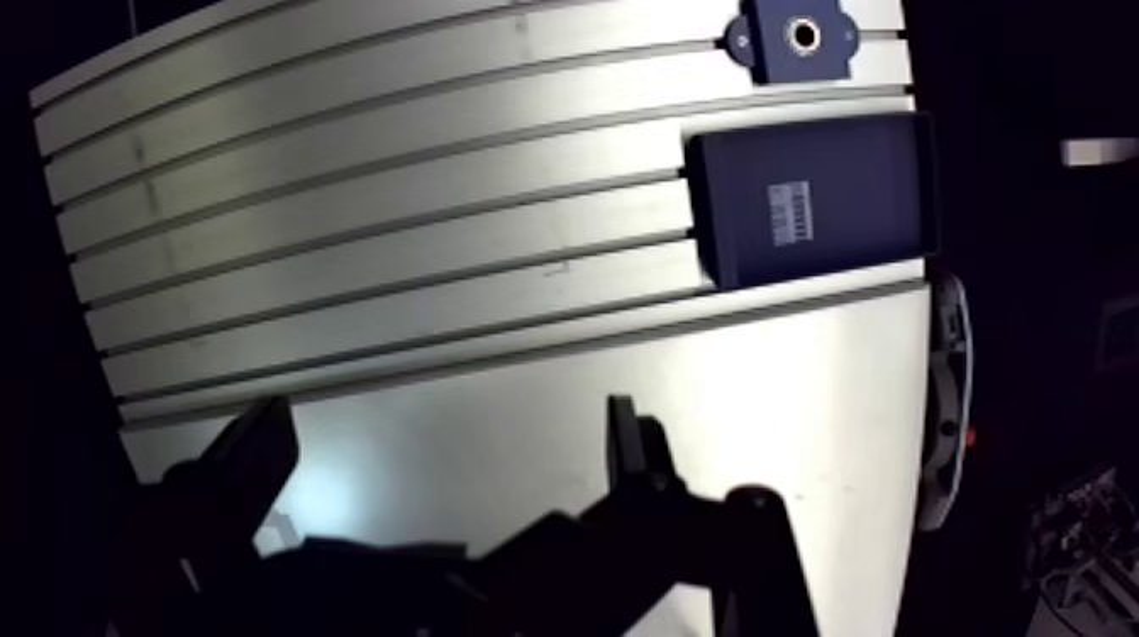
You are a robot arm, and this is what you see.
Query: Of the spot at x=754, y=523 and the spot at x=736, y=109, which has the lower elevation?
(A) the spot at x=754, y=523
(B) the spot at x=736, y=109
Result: (B)
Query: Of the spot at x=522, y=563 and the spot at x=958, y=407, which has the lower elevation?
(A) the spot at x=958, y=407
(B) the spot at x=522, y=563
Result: (A)
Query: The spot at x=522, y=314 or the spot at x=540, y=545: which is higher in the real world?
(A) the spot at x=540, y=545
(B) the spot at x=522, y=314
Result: (A)
